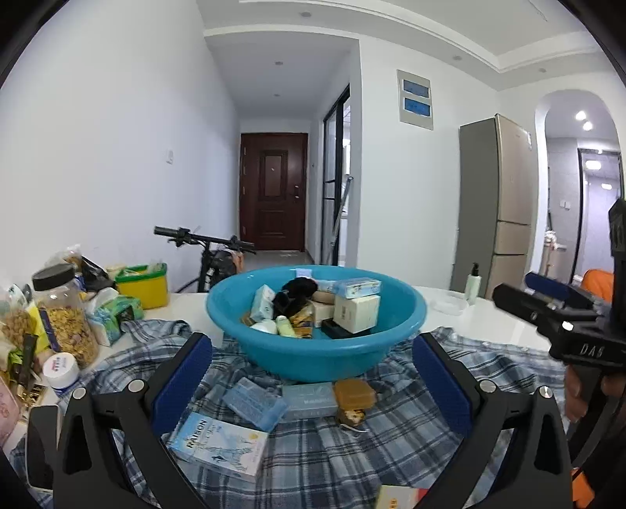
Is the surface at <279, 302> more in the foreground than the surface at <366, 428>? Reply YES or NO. NO
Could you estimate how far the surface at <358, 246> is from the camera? 181.4 centimeters
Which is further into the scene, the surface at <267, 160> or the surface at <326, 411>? the surface at <267, 160>
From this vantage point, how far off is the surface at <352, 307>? 39.6 centimeters
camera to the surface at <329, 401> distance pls 24.9 centimeters
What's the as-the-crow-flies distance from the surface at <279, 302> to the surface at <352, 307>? 13.2 centimeters
